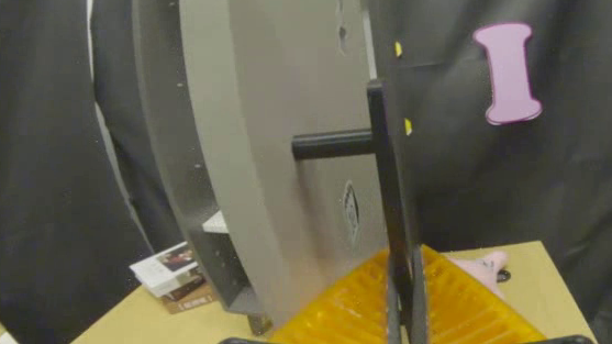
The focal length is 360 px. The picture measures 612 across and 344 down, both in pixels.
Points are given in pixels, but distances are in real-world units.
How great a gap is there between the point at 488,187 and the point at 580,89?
46.0 cm

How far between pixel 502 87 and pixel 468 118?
5.80 inches

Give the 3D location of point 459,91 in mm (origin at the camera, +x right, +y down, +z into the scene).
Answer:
(437, -262, 941)

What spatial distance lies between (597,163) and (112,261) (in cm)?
175.1

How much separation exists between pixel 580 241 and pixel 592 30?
0.832 m

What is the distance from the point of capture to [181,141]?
1.972ft

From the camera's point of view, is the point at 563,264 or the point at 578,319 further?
the point at 563,264

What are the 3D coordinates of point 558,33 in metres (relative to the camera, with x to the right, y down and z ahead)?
(0.719, -0.453, 0.780)

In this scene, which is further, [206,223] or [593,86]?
[593,86]

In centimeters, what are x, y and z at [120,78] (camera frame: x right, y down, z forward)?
(-71.1, -35.1, 117.2)

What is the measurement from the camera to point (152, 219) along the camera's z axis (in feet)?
4.195

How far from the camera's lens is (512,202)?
1008mm

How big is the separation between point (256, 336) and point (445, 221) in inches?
28.21

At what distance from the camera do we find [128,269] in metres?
1.253

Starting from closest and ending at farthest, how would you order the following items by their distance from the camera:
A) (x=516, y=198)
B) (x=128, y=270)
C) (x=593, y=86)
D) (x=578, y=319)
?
(x=578, y=319) < (x=593, y=86) < (x=516, y=198) < (x=128, y=270)

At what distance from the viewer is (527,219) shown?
1012mm

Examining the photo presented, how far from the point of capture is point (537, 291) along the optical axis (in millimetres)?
657

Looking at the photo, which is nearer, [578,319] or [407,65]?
[578,319]

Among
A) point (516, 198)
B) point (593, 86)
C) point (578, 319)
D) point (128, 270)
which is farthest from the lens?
point (128, 270)

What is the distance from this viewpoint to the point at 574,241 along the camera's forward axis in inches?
38.61

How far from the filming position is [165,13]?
1.733 feet

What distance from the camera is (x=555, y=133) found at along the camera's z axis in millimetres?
888

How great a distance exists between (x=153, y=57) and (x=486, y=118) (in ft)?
2.901
